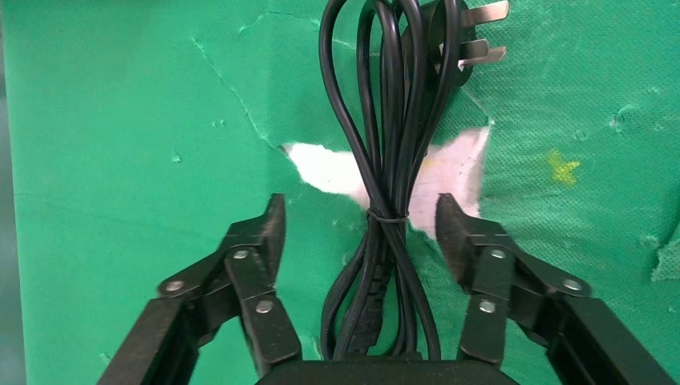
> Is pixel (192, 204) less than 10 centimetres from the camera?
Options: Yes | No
No
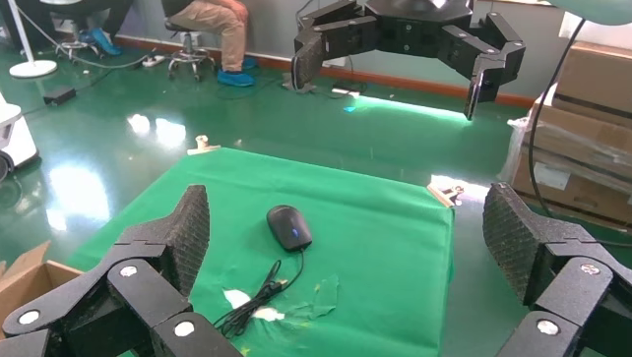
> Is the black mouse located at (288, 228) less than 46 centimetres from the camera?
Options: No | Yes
No
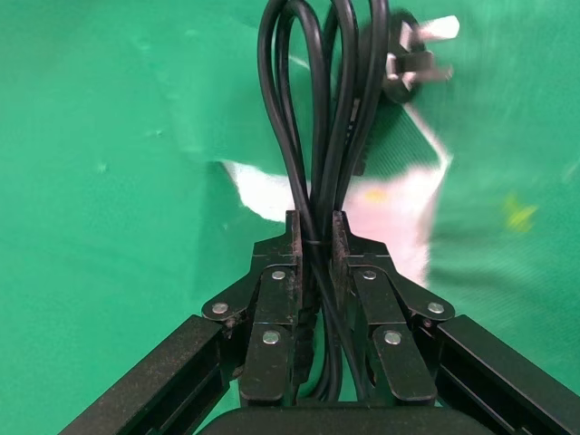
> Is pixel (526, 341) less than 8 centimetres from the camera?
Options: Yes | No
No
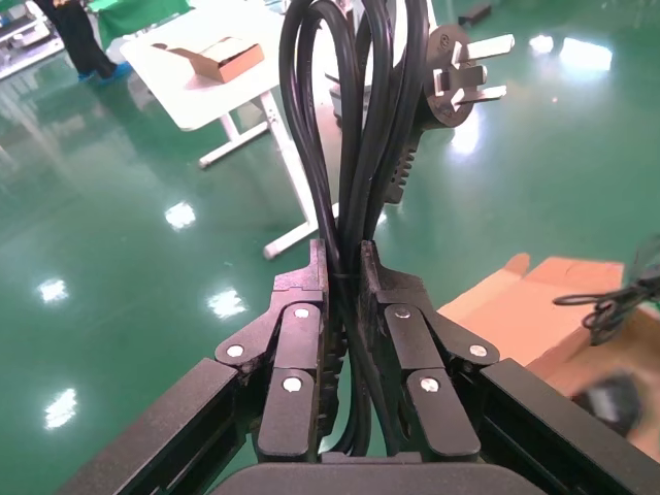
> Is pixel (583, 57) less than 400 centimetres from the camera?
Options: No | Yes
Yes
